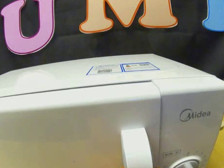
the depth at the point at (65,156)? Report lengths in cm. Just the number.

12.8

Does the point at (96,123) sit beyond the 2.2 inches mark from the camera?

yes

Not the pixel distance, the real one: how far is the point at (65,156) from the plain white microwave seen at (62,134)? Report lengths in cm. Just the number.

3.1

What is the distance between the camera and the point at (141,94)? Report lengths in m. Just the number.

0.115

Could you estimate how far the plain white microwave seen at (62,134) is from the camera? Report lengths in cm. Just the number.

12.0

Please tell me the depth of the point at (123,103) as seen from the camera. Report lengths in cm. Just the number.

11.4

